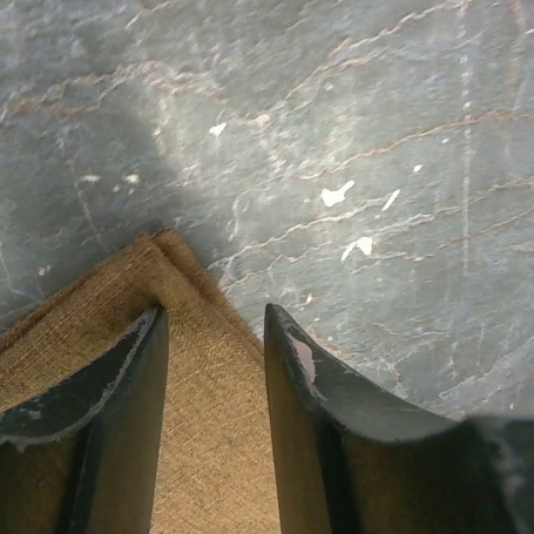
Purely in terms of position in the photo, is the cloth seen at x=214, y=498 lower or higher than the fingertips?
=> Lower.
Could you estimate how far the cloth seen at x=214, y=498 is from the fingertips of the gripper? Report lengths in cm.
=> Approximately 9.6 cm.
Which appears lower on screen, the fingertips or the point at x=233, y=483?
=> The point at x=233, y=483.
